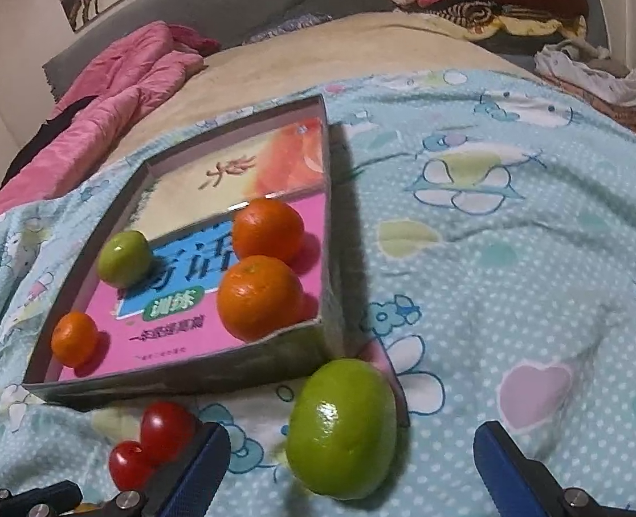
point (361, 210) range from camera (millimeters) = 219
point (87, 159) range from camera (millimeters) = 611
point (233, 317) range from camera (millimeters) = 147
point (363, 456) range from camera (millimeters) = 101
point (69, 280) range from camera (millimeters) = 246
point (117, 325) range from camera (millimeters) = 217
